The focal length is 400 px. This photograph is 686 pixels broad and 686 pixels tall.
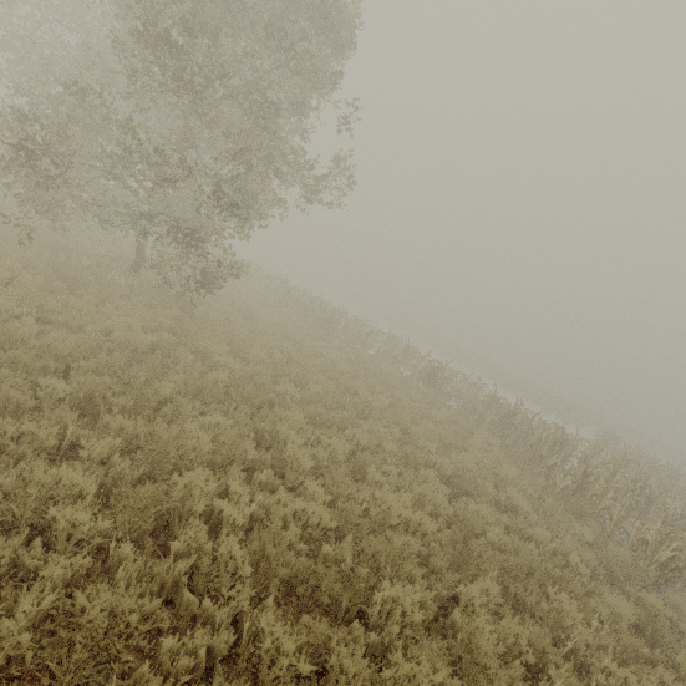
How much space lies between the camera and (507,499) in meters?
9.61

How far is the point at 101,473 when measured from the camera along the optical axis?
187 inches

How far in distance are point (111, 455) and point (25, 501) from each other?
1.63m

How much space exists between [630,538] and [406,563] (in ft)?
25.3

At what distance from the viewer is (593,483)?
11.7m

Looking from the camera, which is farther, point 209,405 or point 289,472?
point 209,405

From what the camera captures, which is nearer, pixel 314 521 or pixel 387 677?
pixel 387 677

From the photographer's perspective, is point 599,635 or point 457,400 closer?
point 599,635

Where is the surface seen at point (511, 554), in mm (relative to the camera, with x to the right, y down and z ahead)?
(3018, 3789, 7170)

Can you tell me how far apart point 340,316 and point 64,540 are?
18.5 meters

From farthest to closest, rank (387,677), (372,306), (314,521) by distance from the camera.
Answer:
1. (372,306)
2. (314,521)
3. (387,677)

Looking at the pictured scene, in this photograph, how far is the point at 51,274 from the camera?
10.4 metres

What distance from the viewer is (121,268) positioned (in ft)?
45.6

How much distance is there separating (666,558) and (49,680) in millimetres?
10722

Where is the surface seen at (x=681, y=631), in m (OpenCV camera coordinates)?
(6.48, 5.52, 7.61)

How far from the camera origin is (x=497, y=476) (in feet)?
36.0

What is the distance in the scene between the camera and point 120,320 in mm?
9370

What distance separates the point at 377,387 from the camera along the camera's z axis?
14.1 m

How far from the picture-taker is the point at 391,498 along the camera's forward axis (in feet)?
21.2

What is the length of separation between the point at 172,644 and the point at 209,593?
844mm

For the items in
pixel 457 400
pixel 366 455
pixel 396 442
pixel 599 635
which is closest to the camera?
pixel 599 635

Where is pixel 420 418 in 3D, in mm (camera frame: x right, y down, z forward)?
(2498, 2443, 12816)
